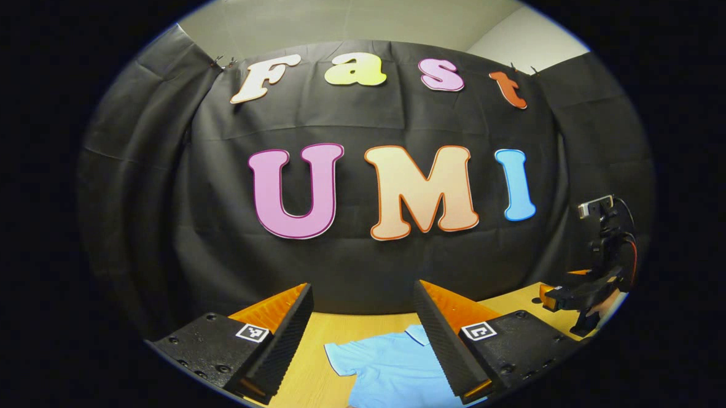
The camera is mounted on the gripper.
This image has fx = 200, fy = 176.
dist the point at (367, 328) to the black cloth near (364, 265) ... 23.0 cm.
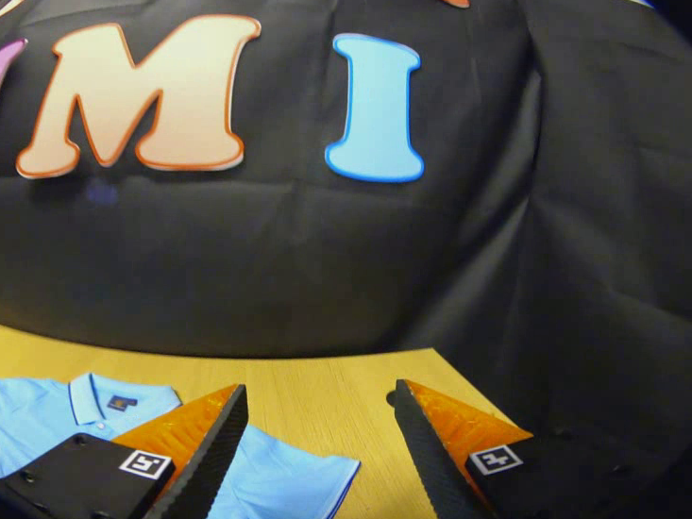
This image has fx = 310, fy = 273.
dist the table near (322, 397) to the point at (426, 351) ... 23.7 cm.
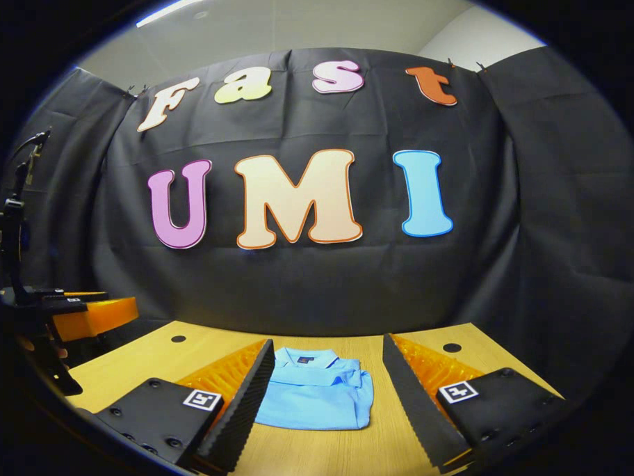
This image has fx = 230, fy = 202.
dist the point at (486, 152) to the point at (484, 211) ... 28.3 cm.
